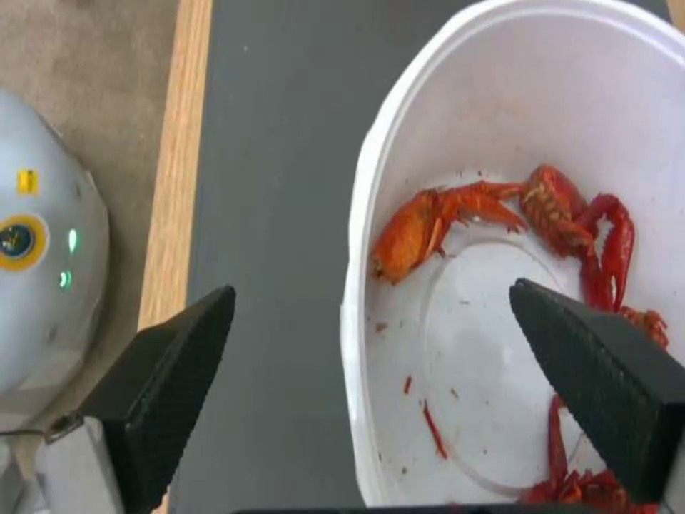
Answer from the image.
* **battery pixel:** no battery in view
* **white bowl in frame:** yes
